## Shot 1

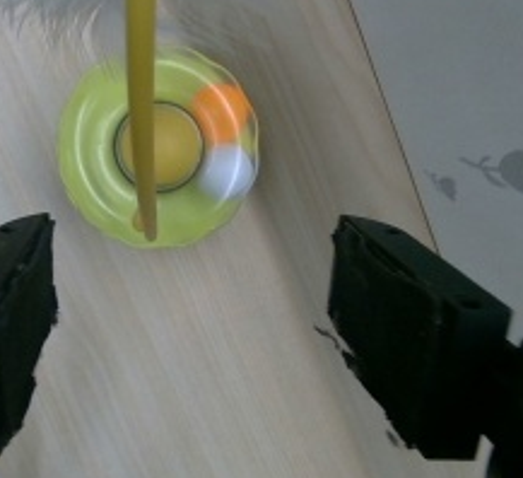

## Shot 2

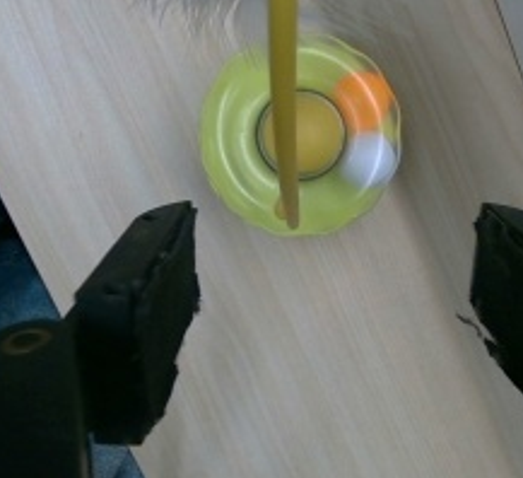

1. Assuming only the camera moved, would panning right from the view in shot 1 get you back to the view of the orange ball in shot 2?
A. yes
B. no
B.
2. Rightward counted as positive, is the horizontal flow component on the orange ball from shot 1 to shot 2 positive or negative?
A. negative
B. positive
B.
